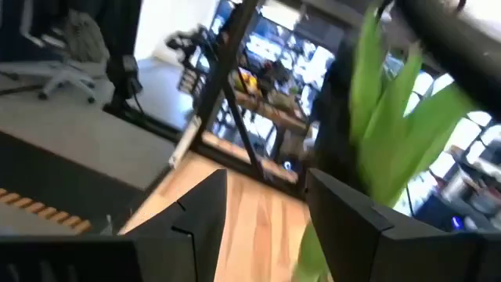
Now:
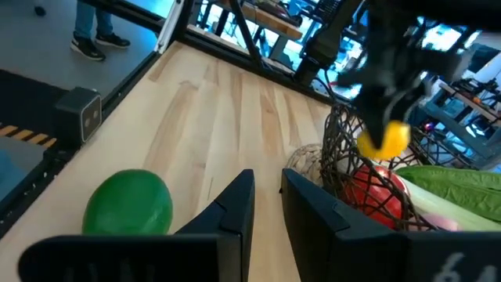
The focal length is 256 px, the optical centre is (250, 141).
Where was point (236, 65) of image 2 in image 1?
[242, 173]
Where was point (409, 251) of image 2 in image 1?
on the gripper
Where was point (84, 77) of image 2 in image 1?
[113, 158]
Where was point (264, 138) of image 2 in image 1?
[253, 255]
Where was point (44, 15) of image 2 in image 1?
[93, 102]
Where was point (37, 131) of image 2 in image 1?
[59, 209]
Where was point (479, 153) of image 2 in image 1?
out of view
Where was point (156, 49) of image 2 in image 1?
[171, 162]
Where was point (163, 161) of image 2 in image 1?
out of view
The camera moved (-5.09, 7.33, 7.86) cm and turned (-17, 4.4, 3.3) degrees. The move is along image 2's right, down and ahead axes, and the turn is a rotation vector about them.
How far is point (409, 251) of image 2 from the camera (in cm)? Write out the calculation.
Match in image 1: it moves with the camera, so can't triangulate
Estimated depth ≈ 3.6 cm
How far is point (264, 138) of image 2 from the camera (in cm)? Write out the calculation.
Match in image 1: (253, 255)
Lens distortion: small
With the camera's turn undone = (253, 255) rotated by (17, -4.4, -3.3) degrees = (238, 173)
Shift in y = 173 − 138 = 35 px
Pixels from centre = 173 − 141 = 32 px
Depth = (focal length × move down − pixels from centre × move ahead) ÷ shift = (256 × 7.33 − 32 × 7.86) ÷ 35 = (1876.48 − 251.52) ÷ 35 = 1624.96 ÷ 35 = 46.4 cm
